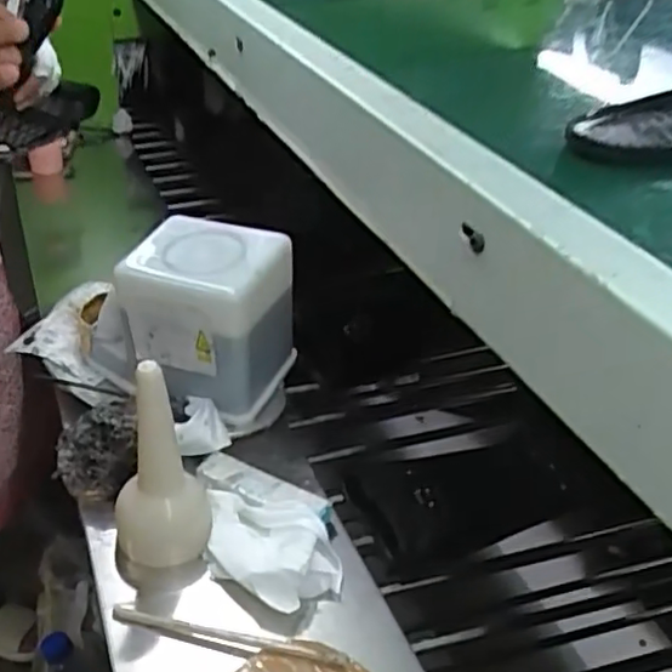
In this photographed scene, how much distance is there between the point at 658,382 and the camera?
0.37m

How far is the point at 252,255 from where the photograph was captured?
759 millimetres

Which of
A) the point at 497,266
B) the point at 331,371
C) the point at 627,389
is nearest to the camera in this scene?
the point at 627,389

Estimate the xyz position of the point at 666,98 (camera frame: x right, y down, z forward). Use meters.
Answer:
(0.234, -0.164, 0.658)

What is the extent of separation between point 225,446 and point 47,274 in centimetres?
126.5

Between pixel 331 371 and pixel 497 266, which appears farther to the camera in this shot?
pixel 331 371

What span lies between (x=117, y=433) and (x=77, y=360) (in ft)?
0.68

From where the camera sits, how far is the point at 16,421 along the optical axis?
3.462 feet

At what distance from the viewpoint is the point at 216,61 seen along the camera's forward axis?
943 millimetres

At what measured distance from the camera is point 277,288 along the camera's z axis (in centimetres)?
77.4

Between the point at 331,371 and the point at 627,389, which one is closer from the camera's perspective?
the point at 627,389

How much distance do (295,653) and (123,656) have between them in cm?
28.3

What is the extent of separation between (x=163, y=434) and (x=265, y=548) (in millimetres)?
136

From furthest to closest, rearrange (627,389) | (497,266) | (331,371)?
(331,371)
(497,266)
(627,389)

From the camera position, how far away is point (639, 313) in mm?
384

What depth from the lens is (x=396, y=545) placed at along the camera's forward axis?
710mm

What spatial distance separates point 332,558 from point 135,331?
1.058 feet

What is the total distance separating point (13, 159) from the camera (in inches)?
53.11

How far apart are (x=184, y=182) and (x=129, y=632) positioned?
1.07m

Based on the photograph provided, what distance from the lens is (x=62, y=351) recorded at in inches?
33.76

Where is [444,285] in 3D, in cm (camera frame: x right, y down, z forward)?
(6.6, -2.8, 53.9)

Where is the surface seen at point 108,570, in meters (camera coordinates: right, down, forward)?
(-0.206, 0.211, 0.617)
